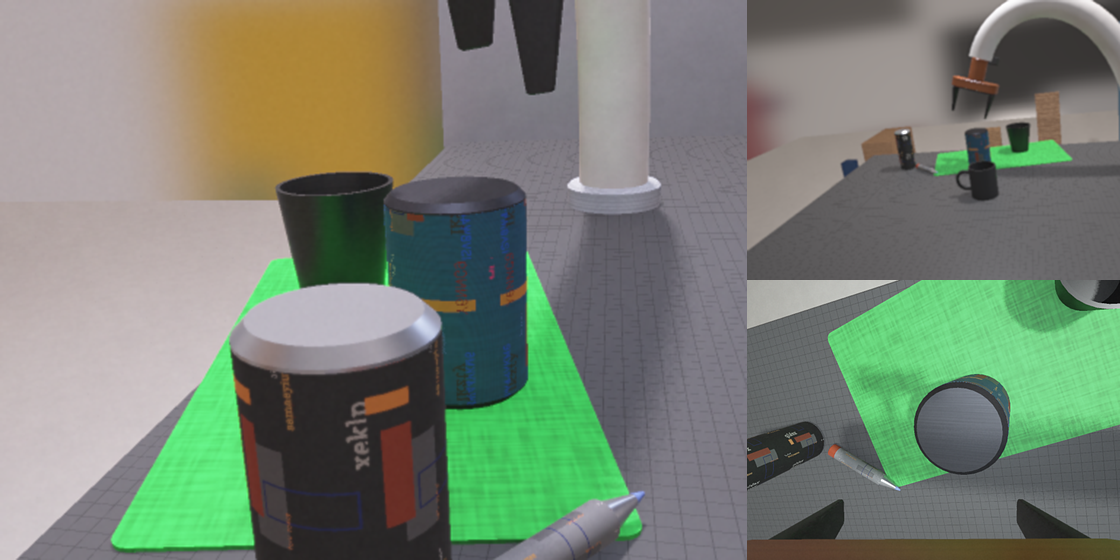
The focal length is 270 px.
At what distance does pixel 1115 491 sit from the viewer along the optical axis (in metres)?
0.286

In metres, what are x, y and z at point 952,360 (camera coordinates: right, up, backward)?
(0.022, 0.067, -0.303)

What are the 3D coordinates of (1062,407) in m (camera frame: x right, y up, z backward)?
(0.135, 0.013, -0.281)

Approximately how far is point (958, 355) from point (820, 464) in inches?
10.05

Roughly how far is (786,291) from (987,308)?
1476mm

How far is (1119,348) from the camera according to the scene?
0.255m

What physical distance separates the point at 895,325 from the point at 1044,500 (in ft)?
0.873

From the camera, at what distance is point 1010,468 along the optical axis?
12.32 inches

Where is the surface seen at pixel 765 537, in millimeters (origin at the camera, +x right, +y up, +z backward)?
(-288, -202, -461)

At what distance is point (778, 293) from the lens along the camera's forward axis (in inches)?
55.07

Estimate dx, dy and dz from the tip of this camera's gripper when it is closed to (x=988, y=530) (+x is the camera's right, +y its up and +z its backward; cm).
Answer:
(7.0, -8.6, -18.1)

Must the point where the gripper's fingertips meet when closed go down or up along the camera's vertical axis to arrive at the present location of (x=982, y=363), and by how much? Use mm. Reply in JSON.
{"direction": "up", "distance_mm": 115}

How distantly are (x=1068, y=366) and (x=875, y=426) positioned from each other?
0.234 metres

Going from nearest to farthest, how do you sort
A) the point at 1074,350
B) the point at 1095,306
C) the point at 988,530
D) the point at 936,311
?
the point at 1095,306 → the point at 1074,350 → the point at 936,311 → the point at 988,530

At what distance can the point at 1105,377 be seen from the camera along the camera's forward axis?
10.39 inches

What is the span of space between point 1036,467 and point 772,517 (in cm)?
42.3

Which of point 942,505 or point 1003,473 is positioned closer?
point 1003,473

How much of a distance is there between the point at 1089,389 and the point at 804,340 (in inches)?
13.65

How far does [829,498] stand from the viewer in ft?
1.316

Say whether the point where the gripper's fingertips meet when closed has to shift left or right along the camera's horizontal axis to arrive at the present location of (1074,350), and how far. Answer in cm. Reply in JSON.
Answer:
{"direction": "right", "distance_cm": 14.1}

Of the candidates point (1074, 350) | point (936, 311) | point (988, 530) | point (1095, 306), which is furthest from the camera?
point (988, 530)

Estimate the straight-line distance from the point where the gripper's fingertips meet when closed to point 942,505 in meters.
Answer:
0.201

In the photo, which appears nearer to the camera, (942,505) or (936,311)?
(936,311)

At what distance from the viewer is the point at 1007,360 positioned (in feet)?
0.938

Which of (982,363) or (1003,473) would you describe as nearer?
(982,363)

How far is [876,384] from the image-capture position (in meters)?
0.336

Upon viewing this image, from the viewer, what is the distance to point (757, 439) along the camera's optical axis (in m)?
0.298
